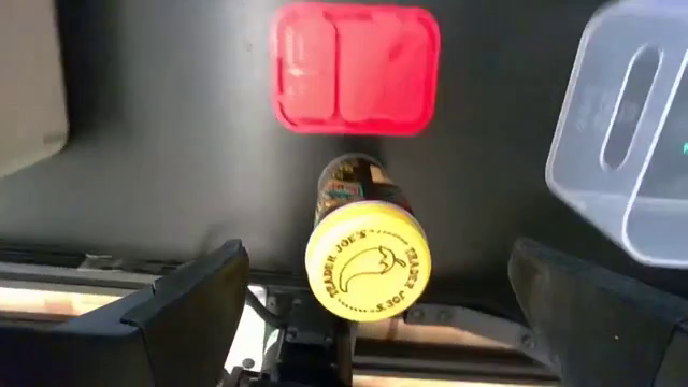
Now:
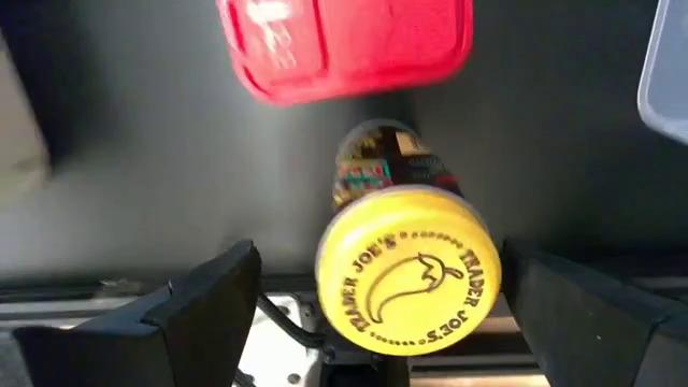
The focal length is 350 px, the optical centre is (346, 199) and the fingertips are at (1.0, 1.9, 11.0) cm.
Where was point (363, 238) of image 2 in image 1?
[345, 230]
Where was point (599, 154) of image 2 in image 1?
[516, 208]
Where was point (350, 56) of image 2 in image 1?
[353, 110]
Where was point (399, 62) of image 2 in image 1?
[385, 119]
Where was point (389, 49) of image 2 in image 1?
[379, 110]
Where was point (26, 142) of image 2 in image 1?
[58, 119]
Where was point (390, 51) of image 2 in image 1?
[380, 110]
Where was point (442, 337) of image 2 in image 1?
[386, 308]
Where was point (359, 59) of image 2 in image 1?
[359, 113]
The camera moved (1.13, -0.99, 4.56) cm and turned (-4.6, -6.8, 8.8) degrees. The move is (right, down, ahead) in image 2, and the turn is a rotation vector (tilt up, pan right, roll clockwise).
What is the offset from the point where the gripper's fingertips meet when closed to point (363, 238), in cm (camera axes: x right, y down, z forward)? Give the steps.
Match in image 1: (345, 230)
Lens distortion: small
Corrected for the turn = (345, 230) rotated by (4.6, 6.8, -8.8) degrees = (389, 199)
Shift in y = 199 - 238 = -39 px
Pixels from centre = 199 - 199 = 0 px
Depth = (focal length * move down - pixels from centre * move ahead) / shift = (350 * (-0.99) - 0 * 4.56) / (-39) = (-346.5 - 0) / (-39) = -346.5 / (-39) = 8.9 cm
Right of the camera = (x - centre x) * depth / focal length = (363 - 346) * 8.9 / 350 = 0.4 cm
Down from the camera = (y - centre y) * depth / focal length = (238 - 199) * 8.9 / 350 = 1.0 cm
From the fingertips = (right, down, depth) - fingertips = (0.4, 1.0, 8.9) - (1.0, 1.9, 11.0) = (-0.6, -0.9, -2.1) cm
If I closed now, would that point be between the fingertips? maybe
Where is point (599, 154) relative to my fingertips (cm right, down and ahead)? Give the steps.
Match in image 1: (516, 208)
Lens distortion: small
Corrected for the turn = (516, 208) rotated by (4.6, 6.8, -8.8) degrees = (569, 148)
Shift in x = 569 - 599 = -30 px
Pixels from centre = 569 - 346 = 223 px
Depth = (focal length * move right - pixels from centre * move ahead) / shift = (350 * 1.13 - 223 * 4.56) / (-30) = (395.5 - 1016.88) / (-30) = -621.38 / (-30) = 20.7 cm
Right of the camera ~ 15.1 cm
Down from the camera ~ -2.8 cm
From the fingertips = (right, down, depth) - fingertips = (15.1, -2.8, 20.7) - (1.0, 1.9, 11.0) = (14.1, -4.7, 9.7) cm
If I closed now, would that point be between the fingertips? no
